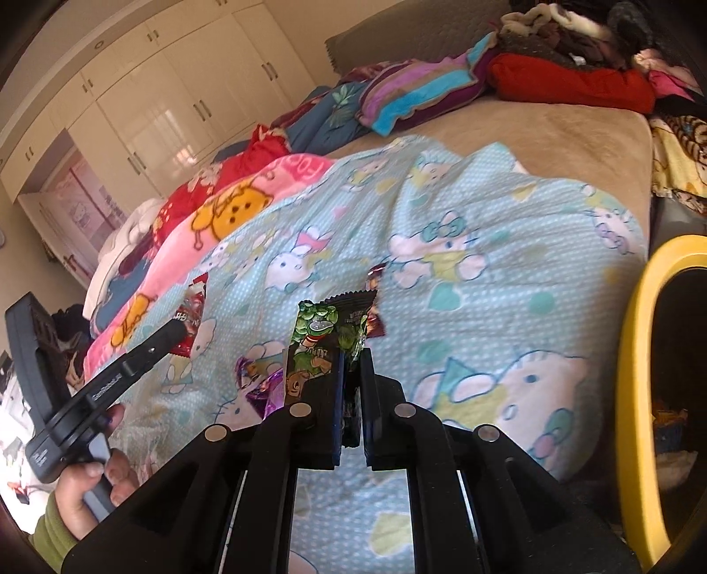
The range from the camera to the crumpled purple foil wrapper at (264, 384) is 21.2 centimetres.
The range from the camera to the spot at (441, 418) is 14.6 centimetres.
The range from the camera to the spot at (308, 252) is 35.1 centimetres.
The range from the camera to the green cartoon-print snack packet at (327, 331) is 12.9 centimetres.
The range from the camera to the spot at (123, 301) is 66.3 centimetres.
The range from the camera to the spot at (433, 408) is 15.2 centimetres.
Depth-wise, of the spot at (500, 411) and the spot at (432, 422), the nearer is the spot at (432, 422).
